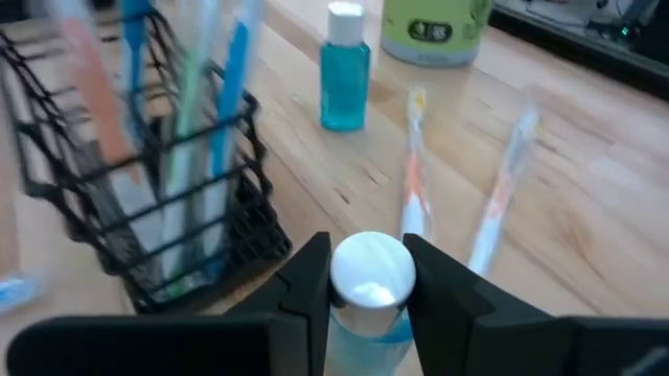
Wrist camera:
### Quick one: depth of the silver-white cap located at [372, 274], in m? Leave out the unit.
0.085

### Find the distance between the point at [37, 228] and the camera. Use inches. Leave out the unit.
8.2

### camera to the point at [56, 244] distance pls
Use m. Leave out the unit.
0.200

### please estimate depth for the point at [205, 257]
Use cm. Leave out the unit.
15.7

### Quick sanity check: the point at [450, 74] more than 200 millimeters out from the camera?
yes

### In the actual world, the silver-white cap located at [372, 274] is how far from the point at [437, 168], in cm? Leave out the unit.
17.8

